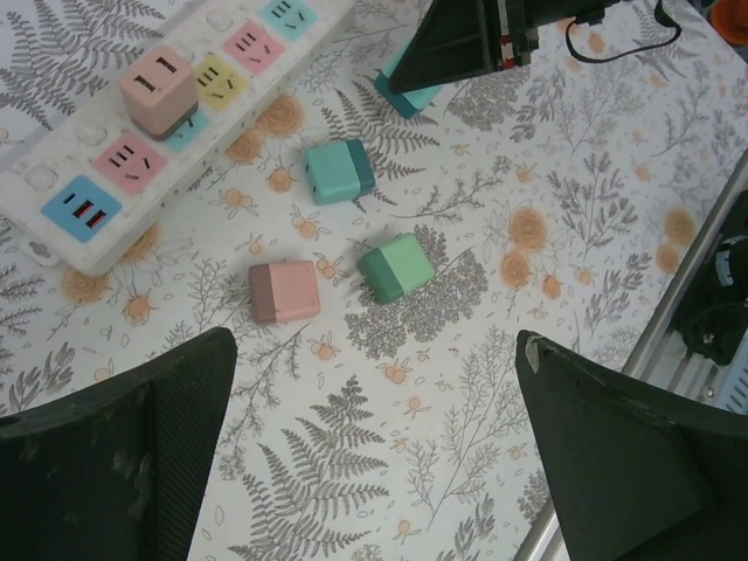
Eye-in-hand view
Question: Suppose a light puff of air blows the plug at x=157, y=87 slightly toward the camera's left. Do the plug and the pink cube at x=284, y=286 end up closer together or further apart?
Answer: Further apart.

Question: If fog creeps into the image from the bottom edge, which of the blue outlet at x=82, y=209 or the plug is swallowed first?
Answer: The blue outlet.

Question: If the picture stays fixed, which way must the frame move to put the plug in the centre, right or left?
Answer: Left.

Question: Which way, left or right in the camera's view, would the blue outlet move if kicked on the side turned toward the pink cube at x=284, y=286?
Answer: Left.

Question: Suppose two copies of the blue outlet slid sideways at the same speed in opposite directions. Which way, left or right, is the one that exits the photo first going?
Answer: Left.

